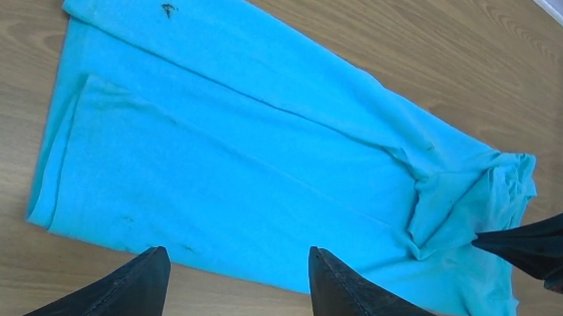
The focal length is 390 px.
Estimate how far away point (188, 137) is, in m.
0.318
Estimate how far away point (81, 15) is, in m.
0.275
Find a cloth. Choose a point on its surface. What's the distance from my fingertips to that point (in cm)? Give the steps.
Where the fingertips would meet: at (238, 254), depth ≈ 14.9 cm
Cloth: at (209, 136), depth ≈ 32.7 cm
Forward = object depth − fingertip depth = 32.7 − 14.9 = 17.8 cm
Right of the fingertips ≈ -3.1 cm
Down from the fingertips ≈ -8.0 cm
Distance = √(forward² + right² + down²) = √(17.8² + (-3.1)² + (-8.0)²) = 19.8 cm
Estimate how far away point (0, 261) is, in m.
0.259
